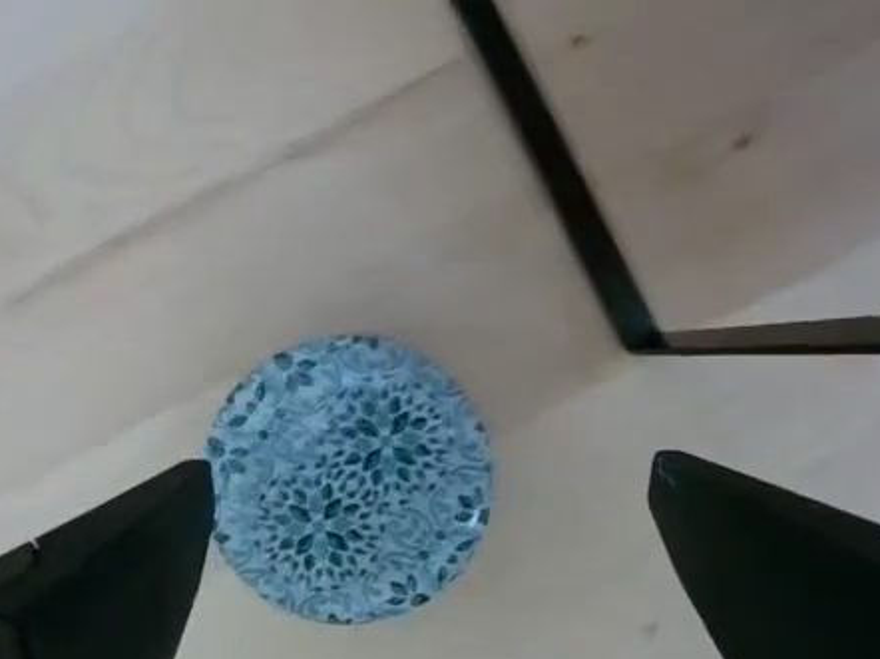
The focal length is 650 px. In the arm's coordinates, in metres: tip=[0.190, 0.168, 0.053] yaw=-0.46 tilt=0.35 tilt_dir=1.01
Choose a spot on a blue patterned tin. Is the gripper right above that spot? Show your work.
Blue patterned tin: pixel (347, 478)
Going straight down, the gripper lands at: (409, 452)
Gap right in the picture ~ -0.014 m
Gap up in the picture ~ -0.006 m
Picture right, in the arm's axes = (cos(yaw), sin(yaw)) = (cos(-0.46), sin(-0.46)) = (0.896, -0.444)
Picture up, in the arm's axes = (-sin(yaw), cos(yaw)) = (0.444, 0.896)
Move = gap right * picture right + gap up * picture up = -0.014 * (0.896, -0.444) + (-0.006) * (0.444, 0.896) = (-0.015, 0.001) m
New position = tip + move = (0.190, 0.168) + (-0.015, 0.001) = (0.175, 0.169) m
Distance to move = sqrt((-0.015)**2 + 0.001**2) = 0.015 m
Lined up (within 0.02 m)? 0.015 < 0.02, so yes
